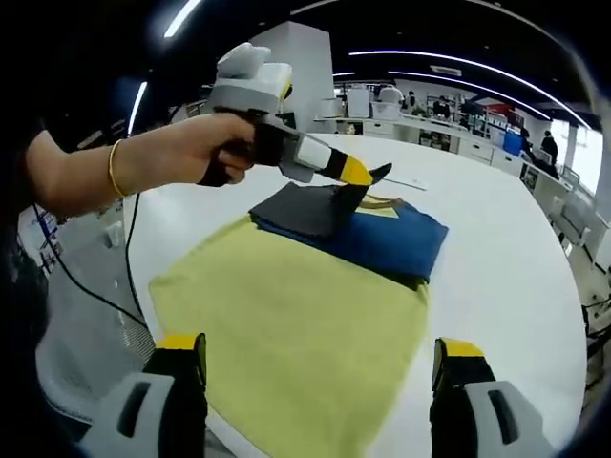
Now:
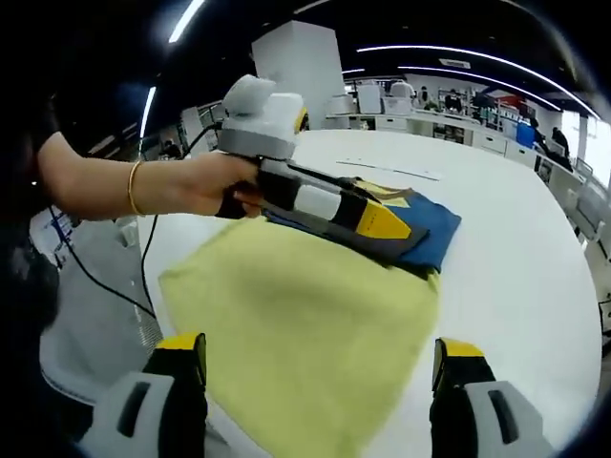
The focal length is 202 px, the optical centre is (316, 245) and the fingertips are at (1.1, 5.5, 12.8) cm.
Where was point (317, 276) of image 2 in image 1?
[311, 285]
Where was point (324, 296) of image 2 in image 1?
[317, 304]
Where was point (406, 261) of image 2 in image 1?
[396, 272]
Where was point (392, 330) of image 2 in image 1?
[385, 338]
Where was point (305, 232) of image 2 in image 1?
[298, 241]
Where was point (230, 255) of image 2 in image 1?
[221, 261]
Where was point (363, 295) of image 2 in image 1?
[356, 304]
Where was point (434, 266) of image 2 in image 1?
[423, 277]
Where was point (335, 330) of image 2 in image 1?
[330, 338]
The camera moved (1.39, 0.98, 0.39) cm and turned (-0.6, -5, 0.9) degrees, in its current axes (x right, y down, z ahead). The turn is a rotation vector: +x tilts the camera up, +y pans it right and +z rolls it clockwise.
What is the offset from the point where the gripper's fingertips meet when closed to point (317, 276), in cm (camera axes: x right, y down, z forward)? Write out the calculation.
Same point in image 1: (311, 285)
Lens distortion: small
With the camera's turn undone = (311, 285) rotated by (0.6, 5, -0.9) degrees = (329, 283)
Shift in x = 329 - 317 = 12 px
Pixels from centre = 329 - 316 = 13 px
Depth = (focal length × move right - pixels from centre × move ahead) / shift = (202 × 1.39 - 13 × 0.39) / 12 = (280.78 - 5.07) / 12 = 275.71 / 12 = 23.0 cm
Right of the camera = (x - centre x) × depth / focal length = (317 - 316) × 23.0 / 202 = 0.1 cm
Down from the camera = (y - centre y) × depth / focal length = (276 - 245) × 23.0 / 202 = 3.5 cm
Offset = (right, down, depth) - fingertips = (0.1, 3.5, 23.0) - (1.1, 5.5, 12.8) = (-1.0, -2.0, 10.2) cm
Between the fingers? no
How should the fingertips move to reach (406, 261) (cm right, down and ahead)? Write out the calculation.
Same point in image 1: (396, 272)
Lens distortion: small
With the camera's turn undone = (396, 272) rotated by (0.6, 5, -0.9) degrees = (417, 269)
Shift in x = 417 - 406 = 11 px
Pixels from centre = 417 - 316 = 101 px
Depth = (focal length × move right - pixels from centre × move ahead) / shift = (202 × 1.39 - 101 × 0.39) / 11 = (280.78 - 39.39) / 11 = 241.39 / 11 = 21.9 cm
Right of the camera ≈ 10.6 cm
Down from the camera ≈ 2.0 cm
Offset = (right, down, depth) - fingertips = (10.6, 2.0, 21.9) - (1.1, 5.5, 12.8) = (9.5, -3.5, 9.1) cm
Between the fingers? no
